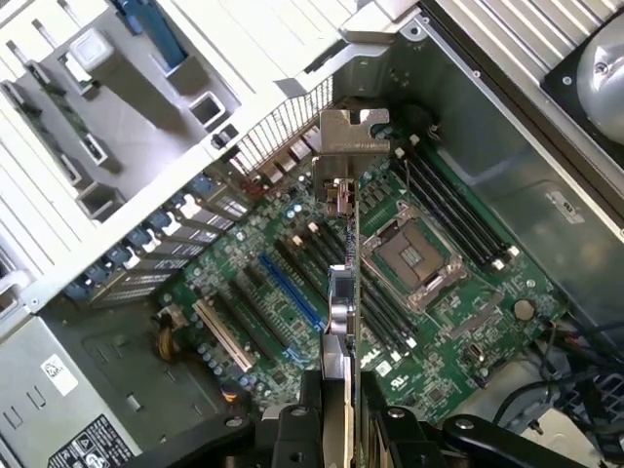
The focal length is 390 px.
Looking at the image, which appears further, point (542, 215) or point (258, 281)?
point (258, 281)

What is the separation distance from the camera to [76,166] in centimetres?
41.8

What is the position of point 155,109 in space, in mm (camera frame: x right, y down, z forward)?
(-166, -137, 406)

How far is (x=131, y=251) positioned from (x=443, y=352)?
0.30m

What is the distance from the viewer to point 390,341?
38.1 cm

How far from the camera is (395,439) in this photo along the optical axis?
8.5cm

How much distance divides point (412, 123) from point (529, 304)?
214 millimetres

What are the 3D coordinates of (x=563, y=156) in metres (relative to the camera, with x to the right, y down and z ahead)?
(0.159, -0.052, 0.240)

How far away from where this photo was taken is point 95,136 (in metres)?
0.42

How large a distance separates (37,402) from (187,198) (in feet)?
0.56

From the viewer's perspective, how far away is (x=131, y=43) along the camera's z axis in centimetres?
44.1

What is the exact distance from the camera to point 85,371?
25.5cm

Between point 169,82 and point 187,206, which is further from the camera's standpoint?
point 169,82

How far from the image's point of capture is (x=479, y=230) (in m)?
0.39

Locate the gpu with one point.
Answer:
(341, 303)

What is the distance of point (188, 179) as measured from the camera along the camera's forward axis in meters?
0.25

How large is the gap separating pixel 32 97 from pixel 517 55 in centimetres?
56.0
